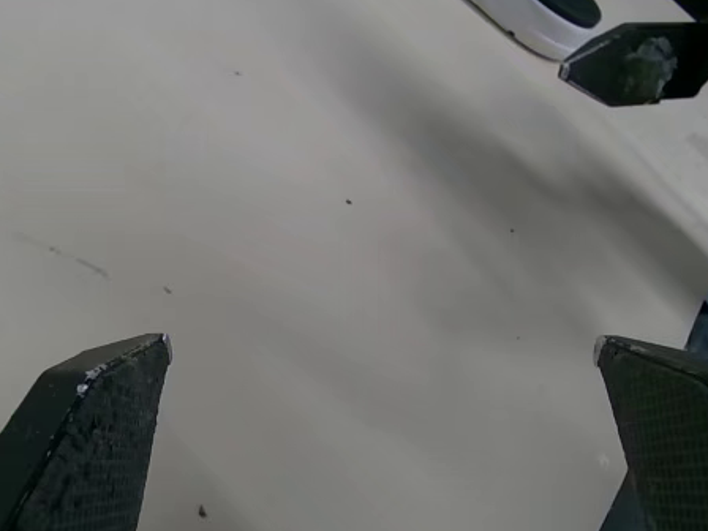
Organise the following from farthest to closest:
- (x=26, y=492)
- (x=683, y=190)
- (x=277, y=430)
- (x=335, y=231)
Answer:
(x=683, y=190), (x=335, y=231), (x=277, y=430), (x=26, y=492)

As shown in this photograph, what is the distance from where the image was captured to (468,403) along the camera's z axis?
0.182m

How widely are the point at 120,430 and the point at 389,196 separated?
15.7 centimetres

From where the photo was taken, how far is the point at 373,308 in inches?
7.30

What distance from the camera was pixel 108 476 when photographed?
0.240 ft

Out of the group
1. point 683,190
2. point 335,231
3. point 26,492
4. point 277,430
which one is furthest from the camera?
point 683,190

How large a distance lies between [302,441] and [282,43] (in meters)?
0.163

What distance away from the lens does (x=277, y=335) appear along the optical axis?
0.529 ft

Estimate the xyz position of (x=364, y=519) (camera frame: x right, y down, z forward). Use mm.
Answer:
(2, 60, 142)

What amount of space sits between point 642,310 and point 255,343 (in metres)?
0.182

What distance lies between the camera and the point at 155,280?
0.152 meters

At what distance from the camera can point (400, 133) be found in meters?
0.249

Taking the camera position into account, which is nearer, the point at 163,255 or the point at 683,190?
the point at 163,255

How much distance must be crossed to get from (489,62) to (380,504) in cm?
26.3

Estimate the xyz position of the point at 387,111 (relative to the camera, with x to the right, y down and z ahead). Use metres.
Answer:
(0.013, -0.061, 0.254)

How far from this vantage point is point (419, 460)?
16.1cm

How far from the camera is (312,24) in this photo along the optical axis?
0.872ft

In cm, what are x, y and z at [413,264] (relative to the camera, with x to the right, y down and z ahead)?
(1.9, 0.0, 20.7)

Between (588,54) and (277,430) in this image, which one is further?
(588,54)

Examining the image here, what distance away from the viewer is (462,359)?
191 millimetres

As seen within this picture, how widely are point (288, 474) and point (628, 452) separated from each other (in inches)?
2.91

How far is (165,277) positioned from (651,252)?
9.45 inches

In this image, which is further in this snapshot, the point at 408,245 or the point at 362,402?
the point at 408,245
